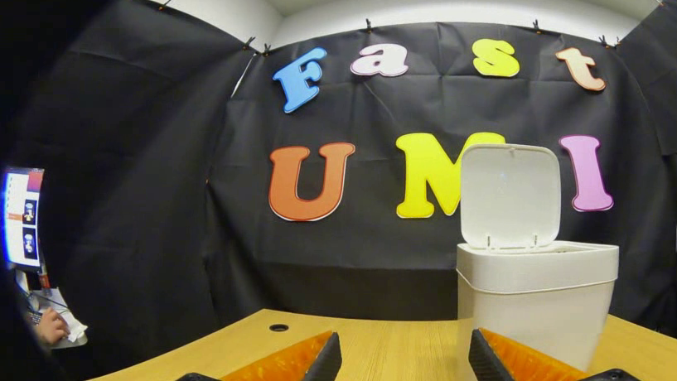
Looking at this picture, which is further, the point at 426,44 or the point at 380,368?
the point at 426,44

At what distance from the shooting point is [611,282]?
14.5 centimetres

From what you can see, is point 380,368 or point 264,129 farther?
point 264,129

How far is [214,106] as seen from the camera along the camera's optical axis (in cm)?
91.9

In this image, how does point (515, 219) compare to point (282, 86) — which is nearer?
point (515, 219)

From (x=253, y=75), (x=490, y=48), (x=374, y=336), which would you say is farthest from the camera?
(x=253, y=75)

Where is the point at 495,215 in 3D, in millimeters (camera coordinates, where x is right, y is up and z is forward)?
(247, -41, 366)

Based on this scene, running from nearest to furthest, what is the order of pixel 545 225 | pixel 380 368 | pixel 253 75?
pixel 545 225 < pixel 380 368 < pixel 253 75

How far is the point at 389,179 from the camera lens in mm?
772

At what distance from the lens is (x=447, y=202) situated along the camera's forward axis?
0.701 m

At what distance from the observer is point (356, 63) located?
0.919 m

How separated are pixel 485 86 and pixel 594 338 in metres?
0.919

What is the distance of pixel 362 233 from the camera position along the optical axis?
734mm

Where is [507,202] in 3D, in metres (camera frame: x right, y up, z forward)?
(0.268, -0.015, 0.362)

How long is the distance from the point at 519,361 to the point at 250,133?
3.316ft

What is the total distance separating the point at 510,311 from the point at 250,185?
84.8 centimetres

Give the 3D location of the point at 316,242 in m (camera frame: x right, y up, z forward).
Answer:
(-0.066, -0.169, 0.764)

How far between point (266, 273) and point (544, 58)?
4.640 ft

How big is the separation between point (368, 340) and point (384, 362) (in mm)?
106

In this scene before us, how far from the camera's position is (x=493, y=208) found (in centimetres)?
36.8

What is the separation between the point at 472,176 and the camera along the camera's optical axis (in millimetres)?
384

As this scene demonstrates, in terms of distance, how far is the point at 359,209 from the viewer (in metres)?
0.766

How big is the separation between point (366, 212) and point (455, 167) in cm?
30.3
